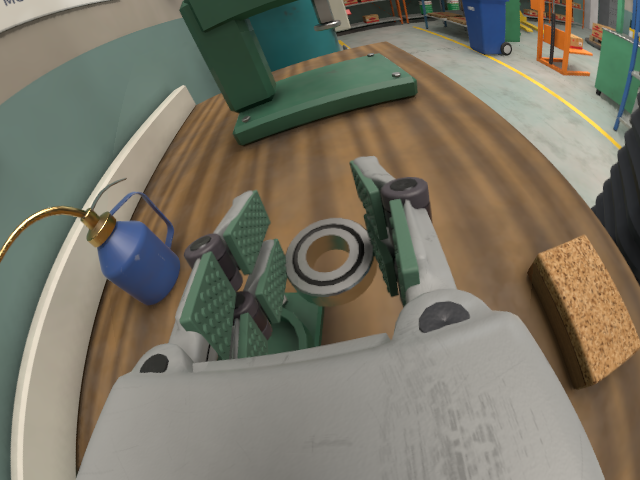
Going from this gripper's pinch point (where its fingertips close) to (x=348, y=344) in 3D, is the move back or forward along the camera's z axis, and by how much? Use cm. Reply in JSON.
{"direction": "back", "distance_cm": 8.5}

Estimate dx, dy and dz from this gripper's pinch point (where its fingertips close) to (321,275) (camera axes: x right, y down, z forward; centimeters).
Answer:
(0.2, 2.2, 1.2)

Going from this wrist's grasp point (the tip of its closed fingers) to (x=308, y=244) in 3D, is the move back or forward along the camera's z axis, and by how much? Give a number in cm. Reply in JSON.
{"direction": "forward", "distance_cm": 2.7}

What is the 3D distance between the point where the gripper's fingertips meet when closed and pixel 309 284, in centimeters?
2.8

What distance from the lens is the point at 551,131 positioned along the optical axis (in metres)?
1.403

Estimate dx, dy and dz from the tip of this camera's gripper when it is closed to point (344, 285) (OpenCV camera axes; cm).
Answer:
(1.4, 2.6, 0.4)

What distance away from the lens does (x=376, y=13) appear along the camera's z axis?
178.40 inches

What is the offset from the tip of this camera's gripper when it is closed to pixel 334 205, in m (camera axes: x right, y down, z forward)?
(0.017, -0.034, 0.161)

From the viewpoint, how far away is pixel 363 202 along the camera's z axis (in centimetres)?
11.7

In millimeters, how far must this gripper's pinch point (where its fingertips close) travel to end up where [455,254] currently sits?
147

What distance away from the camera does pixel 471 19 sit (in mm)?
2261

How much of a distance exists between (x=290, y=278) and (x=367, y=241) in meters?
0.046

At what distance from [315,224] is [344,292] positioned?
4.9cm

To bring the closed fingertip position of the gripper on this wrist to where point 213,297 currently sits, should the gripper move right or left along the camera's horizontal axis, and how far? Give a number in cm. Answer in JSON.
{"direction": "left", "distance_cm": 3.1}

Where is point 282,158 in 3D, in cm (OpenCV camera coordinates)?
(-5.4, -11.8, 37.9)

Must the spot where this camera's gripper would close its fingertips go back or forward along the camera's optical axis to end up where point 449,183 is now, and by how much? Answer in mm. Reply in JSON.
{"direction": "forward", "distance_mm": 135}

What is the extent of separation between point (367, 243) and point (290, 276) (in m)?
0.045

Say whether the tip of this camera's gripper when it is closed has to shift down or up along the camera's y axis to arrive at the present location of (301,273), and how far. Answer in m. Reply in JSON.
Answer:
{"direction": "down", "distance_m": 0.021}

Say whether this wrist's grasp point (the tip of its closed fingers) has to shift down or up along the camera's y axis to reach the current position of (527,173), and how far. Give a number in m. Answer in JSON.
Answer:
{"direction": "up", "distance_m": 0.073}

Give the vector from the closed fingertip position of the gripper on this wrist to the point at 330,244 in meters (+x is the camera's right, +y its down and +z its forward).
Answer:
(0.008, 0.006, 0.034)
